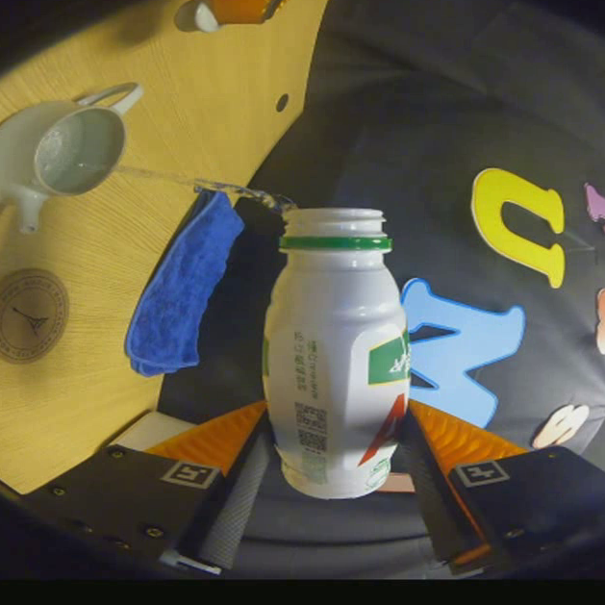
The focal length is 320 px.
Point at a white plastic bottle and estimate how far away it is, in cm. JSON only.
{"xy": [335, 320], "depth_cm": 9.8}
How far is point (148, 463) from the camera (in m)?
0.07
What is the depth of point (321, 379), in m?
0.10
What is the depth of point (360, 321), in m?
0.10
